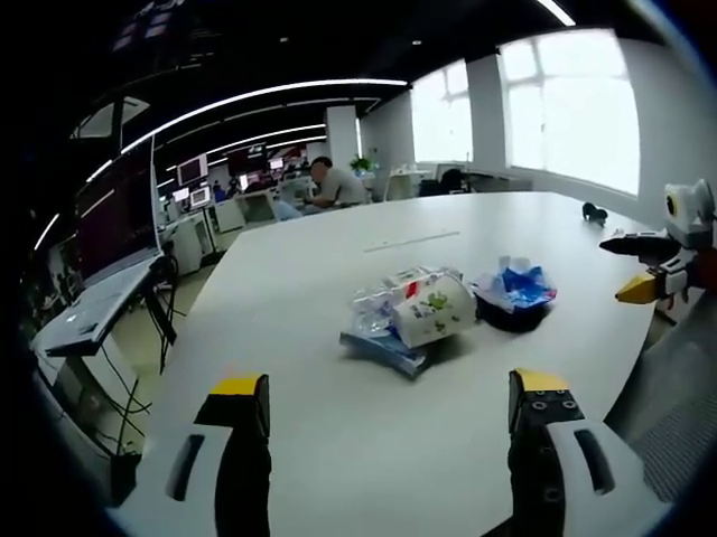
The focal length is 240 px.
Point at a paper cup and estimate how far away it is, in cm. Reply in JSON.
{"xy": [441, 310], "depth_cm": 25.2}
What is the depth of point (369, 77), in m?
3.251
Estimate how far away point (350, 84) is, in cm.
377.0
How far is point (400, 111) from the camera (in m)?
4.267
